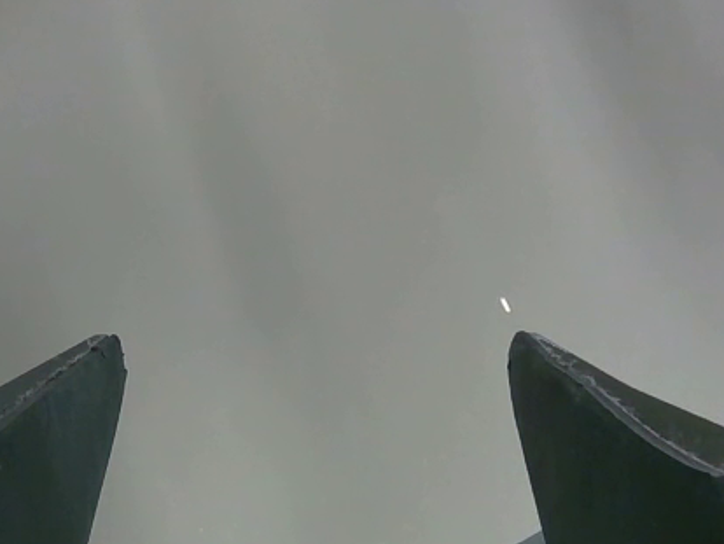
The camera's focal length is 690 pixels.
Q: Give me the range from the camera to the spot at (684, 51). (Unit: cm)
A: Approximately 40.4 centimetres.
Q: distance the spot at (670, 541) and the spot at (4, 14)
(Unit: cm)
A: They're about 31.1 centimetres apart.
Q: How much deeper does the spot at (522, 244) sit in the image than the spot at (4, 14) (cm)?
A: Looks like 8.3 centimetres.
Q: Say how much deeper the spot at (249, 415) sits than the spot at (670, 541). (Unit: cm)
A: 23.1 centimetres more distance.
